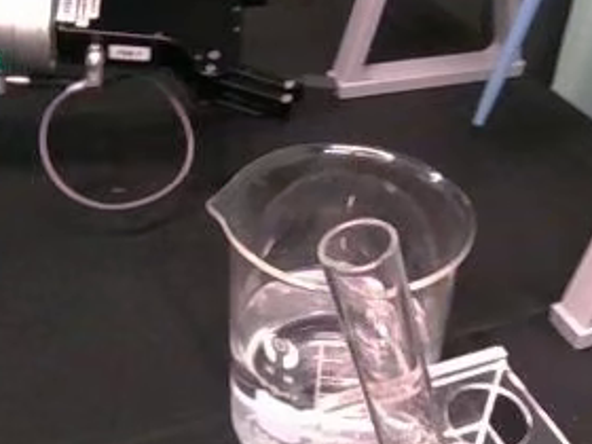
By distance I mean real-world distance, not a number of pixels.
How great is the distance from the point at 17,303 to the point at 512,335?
25.8cm

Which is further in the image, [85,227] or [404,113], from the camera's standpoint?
[404,113]

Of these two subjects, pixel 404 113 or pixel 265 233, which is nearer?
pixel 265 233

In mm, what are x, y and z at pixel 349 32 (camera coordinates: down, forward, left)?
(-140, 614, -40)

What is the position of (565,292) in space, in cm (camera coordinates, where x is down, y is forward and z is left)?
(4.1, 47.0, -15.4)

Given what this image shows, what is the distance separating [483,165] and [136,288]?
0.256m

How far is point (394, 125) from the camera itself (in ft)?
1.974

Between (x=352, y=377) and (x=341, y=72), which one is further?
(x=341, y=72)

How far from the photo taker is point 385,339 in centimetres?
18.8

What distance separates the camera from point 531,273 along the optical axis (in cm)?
48.1

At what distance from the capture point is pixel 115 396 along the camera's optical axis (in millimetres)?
386

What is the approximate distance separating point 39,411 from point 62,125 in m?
0.243

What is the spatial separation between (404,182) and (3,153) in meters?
0.306

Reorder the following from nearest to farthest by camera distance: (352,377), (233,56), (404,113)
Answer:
(352,377), (233,56), (404,113)

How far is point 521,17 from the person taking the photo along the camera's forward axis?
0.439 metres

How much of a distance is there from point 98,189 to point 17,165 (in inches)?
2.27

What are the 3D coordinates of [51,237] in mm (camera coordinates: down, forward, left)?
(9, 474, 136)

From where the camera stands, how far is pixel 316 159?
340mm

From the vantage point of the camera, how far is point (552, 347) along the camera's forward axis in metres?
0.433

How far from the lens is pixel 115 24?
43.7cm

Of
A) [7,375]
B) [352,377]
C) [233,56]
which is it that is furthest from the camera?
[233,56]

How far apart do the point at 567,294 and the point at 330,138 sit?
21.4 centimetres

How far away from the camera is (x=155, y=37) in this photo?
0.437 m
